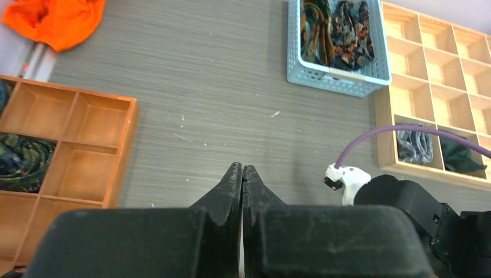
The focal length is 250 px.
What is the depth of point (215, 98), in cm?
50.2
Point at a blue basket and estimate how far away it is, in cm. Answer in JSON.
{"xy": [353, 83], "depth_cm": 52.9}
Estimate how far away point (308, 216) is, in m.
0.034
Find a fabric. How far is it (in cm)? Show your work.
Pixel: (26, 153)
Edges: (23, 191), (27, 137)
Apparent size = sqrt((27 - 23)**2 + (191 - 137)**2) = 54 px
True size ~ 7.5 cm
Depth = focal length * true size / apparent size = 250 * 7.5 / 54 = 34.7 cm
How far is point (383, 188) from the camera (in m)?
0.266
